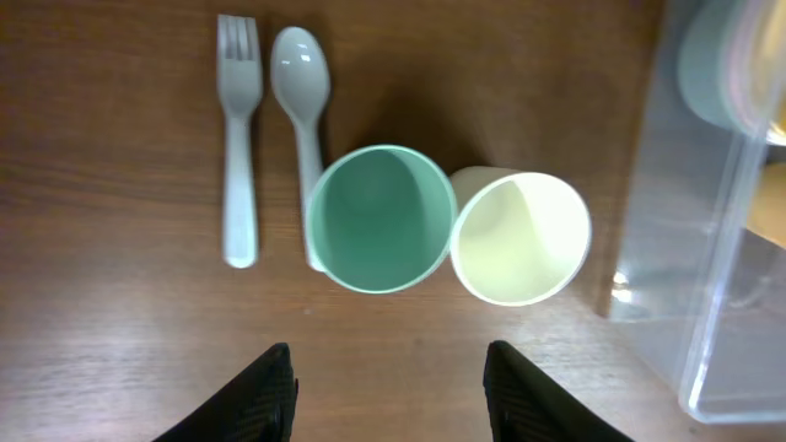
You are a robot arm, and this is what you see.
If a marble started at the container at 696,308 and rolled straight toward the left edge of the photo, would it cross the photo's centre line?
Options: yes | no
yes
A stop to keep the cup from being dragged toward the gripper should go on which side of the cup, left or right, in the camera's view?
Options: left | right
left
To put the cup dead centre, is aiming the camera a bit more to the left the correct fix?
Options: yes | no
no
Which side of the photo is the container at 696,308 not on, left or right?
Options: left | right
left
